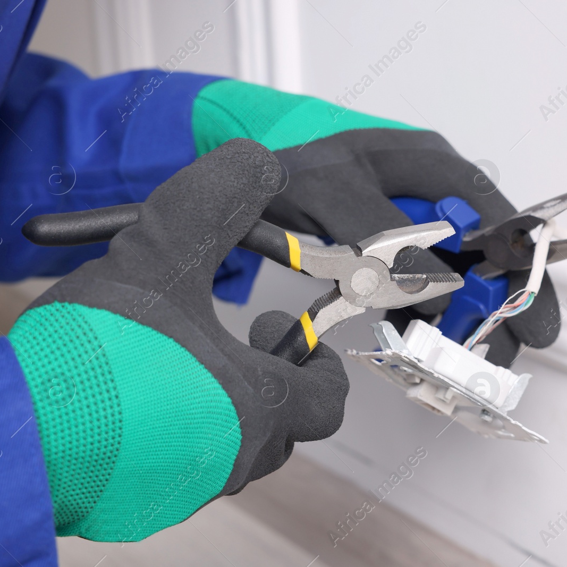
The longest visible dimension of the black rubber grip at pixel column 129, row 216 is 10 centimetres.
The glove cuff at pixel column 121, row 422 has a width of 9 centimetres.
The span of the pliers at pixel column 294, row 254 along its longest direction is 18 centimetres.
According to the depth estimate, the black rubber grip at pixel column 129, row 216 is 34 centimetres from the camera.
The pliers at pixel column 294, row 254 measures 5 centimetres across.
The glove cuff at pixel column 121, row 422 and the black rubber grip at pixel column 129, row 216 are 8 centimetres apart.
